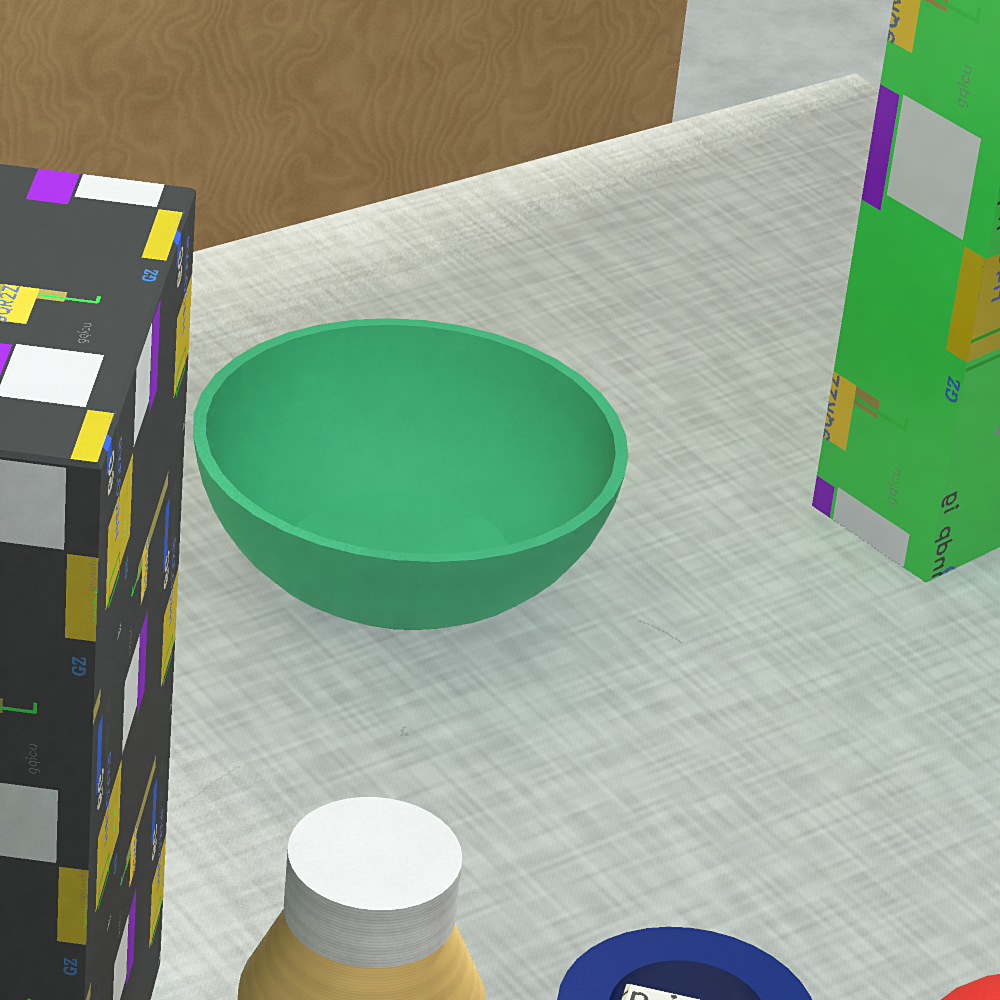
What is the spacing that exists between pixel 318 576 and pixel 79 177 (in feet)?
0.634

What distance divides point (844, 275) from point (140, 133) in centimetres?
21.8

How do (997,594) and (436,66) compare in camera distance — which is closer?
(997,594)

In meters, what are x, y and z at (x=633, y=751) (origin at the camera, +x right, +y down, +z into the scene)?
(0.030, 0.057, 0.849)

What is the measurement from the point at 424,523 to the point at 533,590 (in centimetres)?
5.6

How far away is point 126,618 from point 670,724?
0.233 m

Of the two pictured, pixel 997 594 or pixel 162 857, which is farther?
pixel 997 594

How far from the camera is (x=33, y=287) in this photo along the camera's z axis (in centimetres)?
63.8

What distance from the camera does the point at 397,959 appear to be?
0.640 m

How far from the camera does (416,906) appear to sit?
63.5cm

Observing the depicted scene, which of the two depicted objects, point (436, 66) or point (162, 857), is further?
point (436, 66)

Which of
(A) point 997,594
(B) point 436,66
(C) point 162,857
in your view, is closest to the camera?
(C) point 162,857

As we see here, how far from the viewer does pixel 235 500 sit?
848mm

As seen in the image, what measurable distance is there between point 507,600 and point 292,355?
93 millimetres

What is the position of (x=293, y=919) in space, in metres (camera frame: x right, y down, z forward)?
(-0.035, 0.072, 0.645)

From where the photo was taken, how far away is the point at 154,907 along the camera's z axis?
75.2cm

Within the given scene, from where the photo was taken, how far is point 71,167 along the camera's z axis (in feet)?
3.598

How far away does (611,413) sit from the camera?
35.10 inches

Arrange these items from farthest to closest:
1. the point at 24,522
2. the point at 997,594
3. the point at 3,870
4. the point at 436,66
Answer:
1. the point at 436,66
2. the point at 997,594
3. the point at 3,870
4. the point at 24,522

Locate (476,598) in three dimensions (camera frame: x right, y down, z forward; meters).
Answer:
(-0.005, 0.022, 0.849)

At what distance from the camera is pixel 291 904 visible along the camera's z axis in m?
0.644

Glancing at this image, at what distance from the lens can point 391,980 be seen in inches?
25.31
